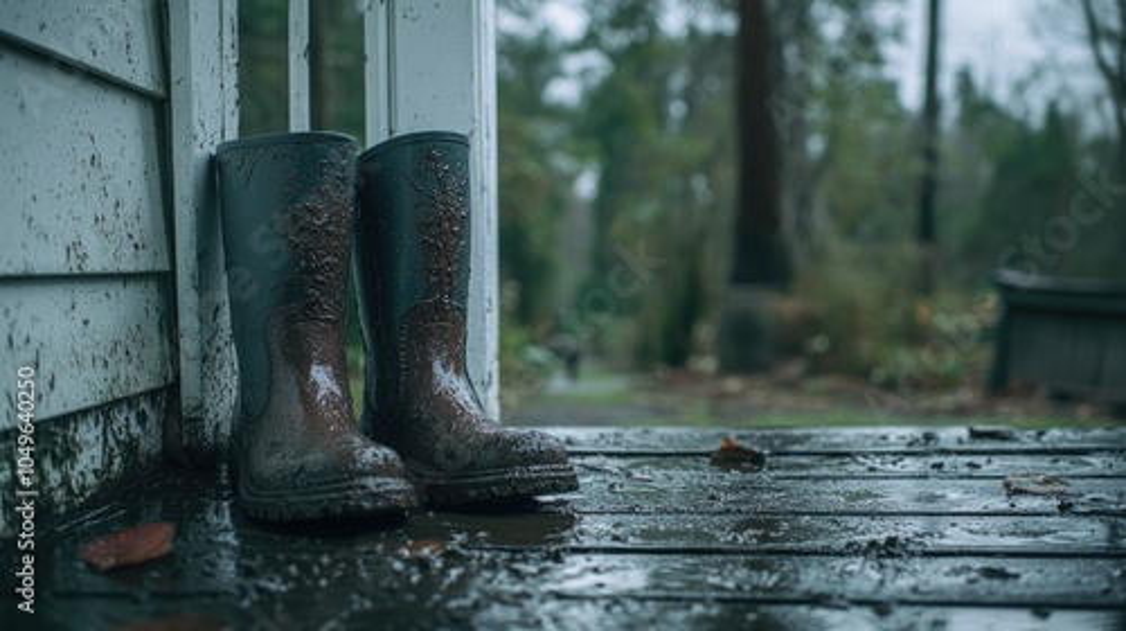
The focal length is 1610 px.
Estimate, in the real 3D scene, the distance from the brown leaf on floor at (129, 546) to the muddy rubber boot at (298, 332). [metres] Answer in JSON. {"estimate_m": 0.31}
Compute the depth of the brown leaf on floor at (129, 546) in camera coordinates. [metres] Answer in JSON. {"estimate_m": 1.38}
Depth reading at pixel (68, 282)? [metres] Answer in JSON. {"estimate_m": 1.56}
